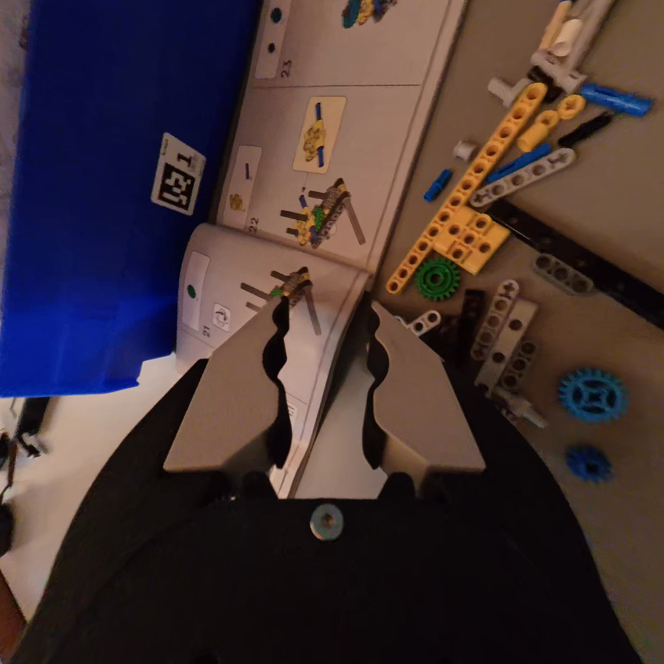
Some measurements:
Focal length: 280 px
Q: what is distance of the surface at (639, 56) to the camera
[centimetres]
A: That's 10.8 cm.
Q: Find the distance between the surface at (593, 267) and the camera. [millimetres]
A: About 111 mm from the camera.
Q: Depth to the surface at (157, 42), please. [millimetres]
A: It's about 141 mm away.
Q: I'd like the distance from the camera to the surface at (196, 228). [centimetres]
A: 19.0 cm from the camera.
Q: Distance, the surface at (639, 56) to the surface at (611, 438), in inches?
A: 5.9 in or so.
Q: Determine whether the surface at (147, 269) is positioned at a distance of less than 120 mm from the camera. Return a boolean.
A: false
